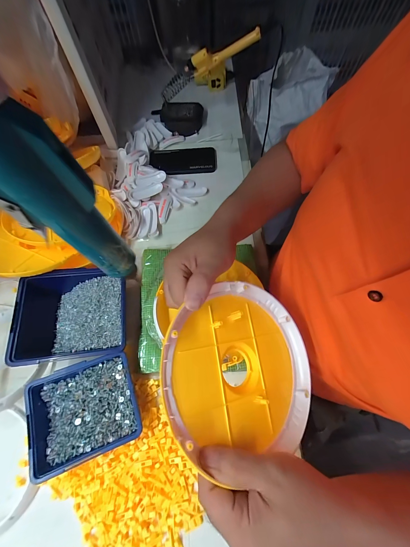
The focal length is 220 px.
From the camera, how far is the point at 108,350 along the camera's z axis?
1.118 ft

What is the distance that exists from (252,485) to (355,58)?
196.5 cm

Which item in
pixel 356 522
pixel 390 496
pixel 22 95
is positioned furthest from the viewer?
pixel 22 95

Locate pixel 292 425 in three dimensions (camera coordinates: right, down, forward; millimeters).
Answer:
(98, 170, 247)

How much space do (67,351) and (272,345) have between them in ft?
1.040

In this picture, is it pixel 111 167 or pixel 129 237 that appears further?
pixel 111 167

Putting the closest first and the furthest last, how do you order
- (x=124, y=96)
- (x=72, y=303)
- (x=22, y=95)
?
(x=72, y=303)
(x=22, y=95)
(x=124, y=96)

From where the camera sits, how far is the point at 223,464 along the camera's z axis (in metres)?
0.181

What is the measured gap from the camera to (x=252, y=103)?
65.1cm

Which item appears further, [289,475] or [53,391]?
[53,391]

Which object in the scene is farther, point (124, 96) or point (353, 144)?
point (124, 96)

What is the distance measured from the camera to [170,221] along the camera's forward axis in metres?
0.483

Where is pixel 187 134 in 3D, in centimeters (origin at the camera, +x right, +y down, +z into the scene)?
(-4.6, -36.7, 58.3)

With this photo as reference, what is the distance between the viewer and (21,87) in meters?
0.430

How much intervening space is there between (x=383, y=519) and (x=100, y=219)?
13.09 inches

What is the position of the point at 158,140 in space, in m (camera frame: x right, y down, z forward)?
(-0.119, -0.345, 0.571)

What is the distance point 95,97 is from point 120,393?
0.545 m

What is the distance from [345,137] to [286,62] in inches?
27.40

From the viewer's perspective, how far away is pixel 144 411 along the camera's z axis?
1.139ft

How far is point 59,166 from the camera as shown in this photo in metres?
0.113

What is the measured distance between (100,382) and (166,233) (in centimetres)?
29.6

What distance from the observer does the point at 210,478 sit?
175mm

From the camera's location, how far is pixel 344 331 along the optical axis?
252 millimetres
